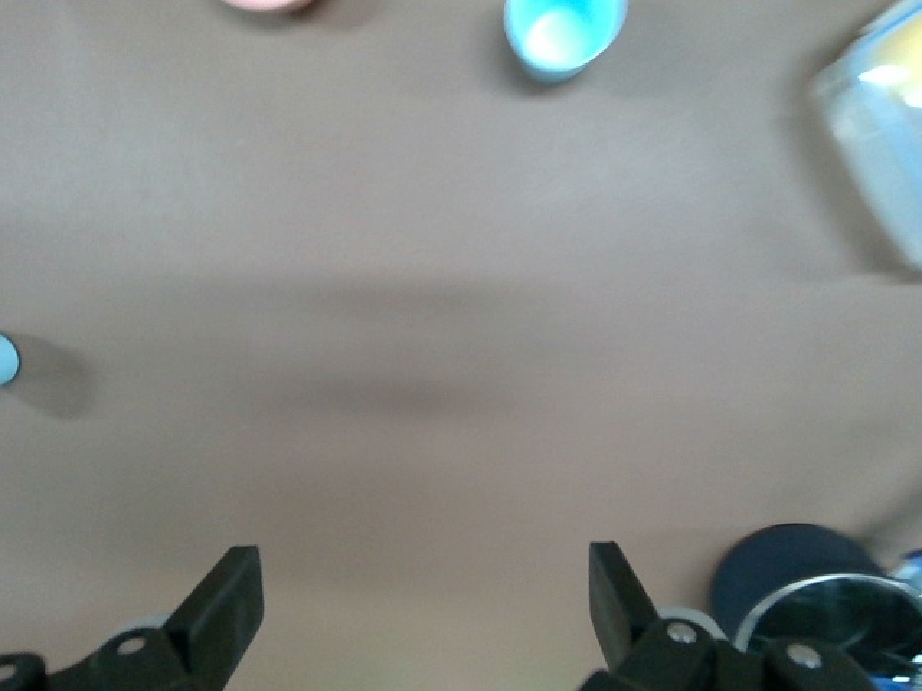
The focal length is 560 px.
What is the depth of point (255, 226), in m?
0.518
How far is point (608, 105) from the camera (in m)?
0.462
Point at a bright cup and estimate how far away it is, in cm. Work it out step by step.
Position in the image: (555, 36)
Edge pixels: (509, 41), (612, 41)
Apparent size = 612 − 509 = 103 px
Physical size ≈ 7.7 cm
Distance from the camera = focal length × physical size ÷ apparent size = 560 × 7.7 ÷ 103 = 41.9 cm
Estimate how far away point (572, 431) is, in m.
0.529
